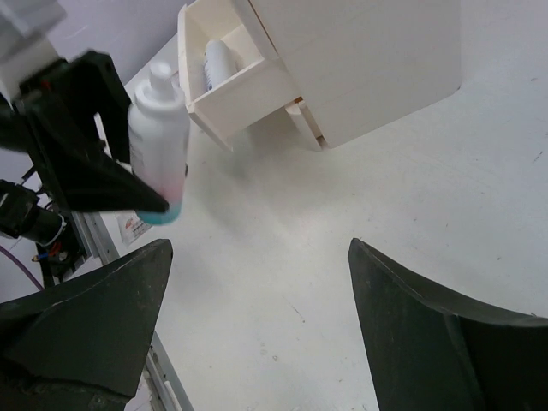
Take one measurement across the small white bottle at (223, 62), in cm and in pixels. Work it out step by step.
True size ≈ 4.1 cm
Edge pixels: (204, 66), (234, 61)
Apparent size = √((234 - 204)² + (66 - 61)²) = 30 px
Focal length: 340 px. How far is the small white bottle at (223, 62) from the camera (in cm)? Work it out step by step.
Depth = focal length × true size / apparent size = 340 × 4.1 / 30 = 46.5 cm
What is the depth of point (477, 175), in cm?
34.3
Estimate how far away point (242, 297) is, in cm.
40.1
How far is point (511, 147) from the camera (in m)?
0.340
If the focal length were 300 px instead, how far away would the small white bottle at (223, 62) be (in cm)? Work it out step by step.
Depth = focal length × true size / apparent size = 300 × 4.1 / 30 = 41.0 cm
